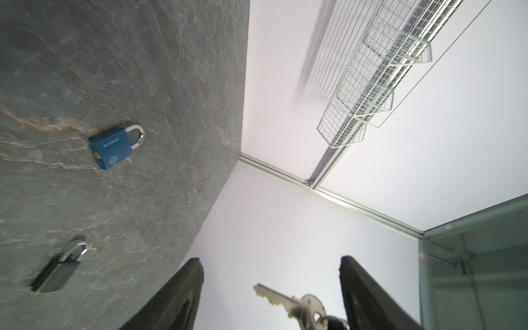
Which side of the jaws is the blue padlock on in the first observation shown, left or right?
Left.
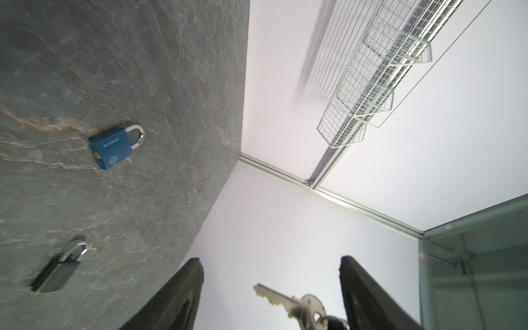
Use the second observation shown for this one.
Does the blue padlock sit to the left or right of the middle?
Left.
